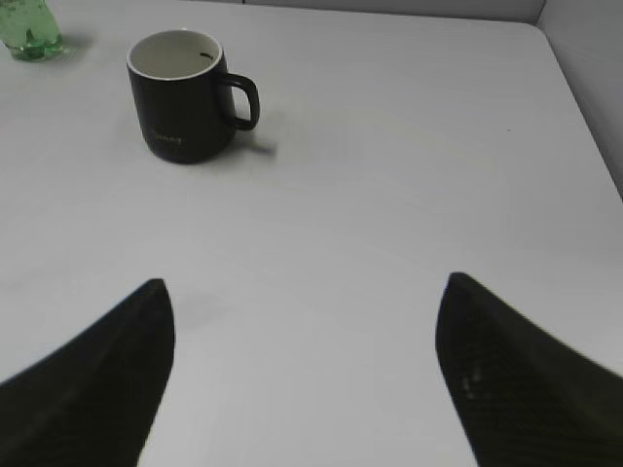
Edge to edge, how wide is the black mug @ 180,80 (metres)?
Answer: ~0.100 m
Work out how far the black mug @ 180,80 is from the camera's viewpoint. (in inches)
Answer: ~15.0 in
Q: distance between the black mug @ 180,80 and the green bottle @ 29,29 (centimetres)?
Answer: ~25.9 cm
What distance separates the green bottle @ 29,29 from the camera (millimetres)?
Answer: ~517 mm
